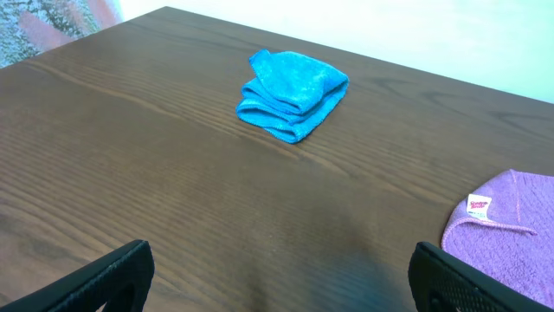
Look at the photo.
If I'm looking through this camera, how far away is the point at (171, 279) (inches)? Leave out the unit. 8.7
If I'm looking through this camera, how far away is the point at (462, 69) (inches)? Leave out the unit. 20.7
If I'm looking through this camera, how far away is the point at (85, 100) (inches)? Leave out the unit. 15.0
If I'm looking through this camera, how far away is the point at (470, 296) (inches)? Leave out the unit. 2.6
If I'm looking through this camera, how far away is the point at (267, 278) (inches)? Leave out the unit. 9.1
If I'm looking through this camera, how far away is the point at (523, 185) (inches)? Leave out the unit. 13.2
